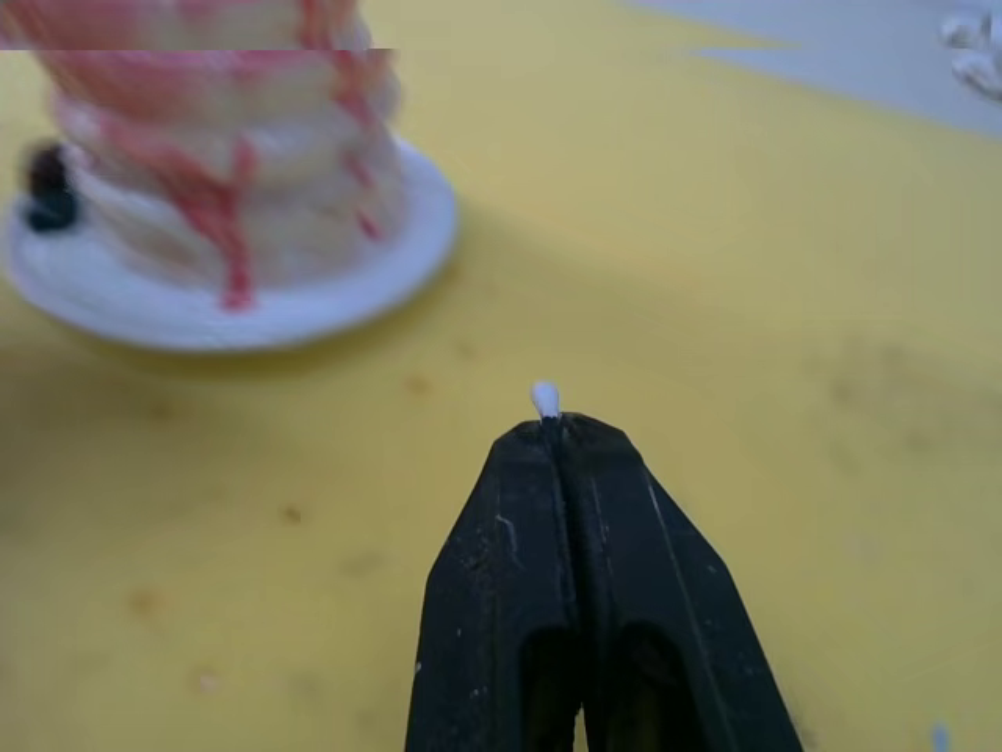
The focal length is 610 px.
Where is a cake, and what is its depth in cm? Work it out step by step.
Pixel: (235, 168)
Edges: (64, 155), (396, 155)
Size in pixels = 396 - 64 = 332 px
Real size: about 7.7 cm
Depth = focal length * real size / size in pixels = 610 * 7.7 / 332 = 14.1 cm
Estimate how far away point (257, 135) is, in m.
0.128
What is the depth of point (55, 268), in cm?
15.0
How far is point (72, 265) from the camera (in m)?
0.150
